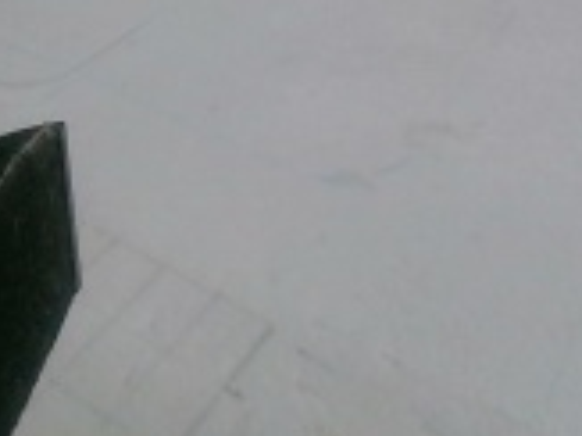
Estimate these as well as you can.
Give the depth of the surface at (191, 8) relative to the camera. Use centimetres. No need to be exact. Approximately 34cm
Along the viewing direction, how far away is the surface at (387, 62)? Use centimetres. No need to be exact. Approximately 32cm
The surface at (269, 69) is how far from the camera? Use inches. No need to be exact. Approximately 12in
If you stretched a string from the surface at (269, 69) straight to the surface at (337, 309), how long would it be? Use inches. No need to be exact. Approximately 5in
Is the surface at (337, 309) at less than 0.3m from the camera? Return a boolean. True
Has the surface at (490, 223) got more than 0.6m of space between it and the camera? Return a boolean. False
